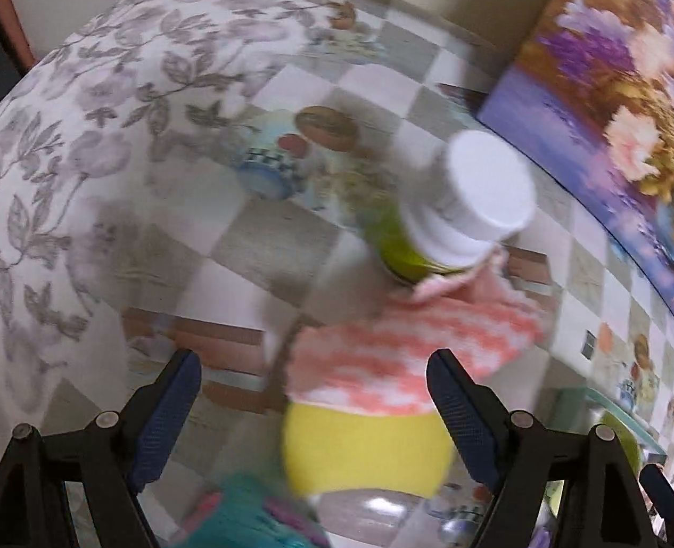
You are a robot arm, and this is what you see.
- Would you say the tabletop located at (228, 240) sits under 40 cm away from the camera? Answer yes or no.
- yes
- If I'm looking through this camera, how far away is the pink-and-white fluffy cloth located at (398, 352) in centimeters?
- around 14.7 cm
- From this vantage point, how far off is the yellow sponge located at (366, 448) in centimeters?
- around 15.4 cm
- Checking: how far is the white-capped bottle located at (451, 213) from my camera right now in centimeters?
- around 13.0 cm
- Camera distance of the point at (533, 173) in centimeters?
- around 27.6 cm
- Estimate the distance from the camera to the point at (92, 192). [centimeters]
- around 18.7 cm
